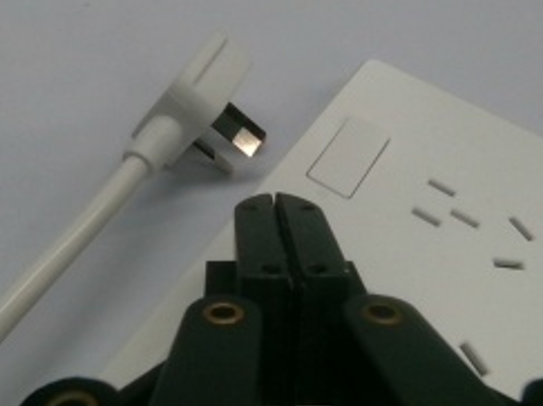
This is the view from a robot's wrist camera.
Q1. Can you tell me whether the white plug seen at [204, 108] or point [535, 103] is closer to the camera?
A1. The closer one is the white plug seen at [204, 108].

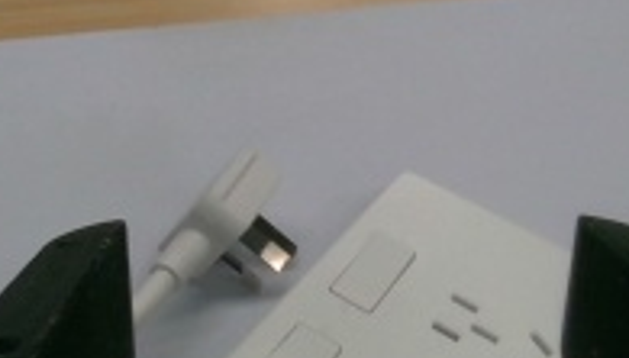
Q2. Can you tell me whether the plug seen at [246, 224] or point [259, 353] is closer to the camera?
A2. The closer one is point [259, 353].

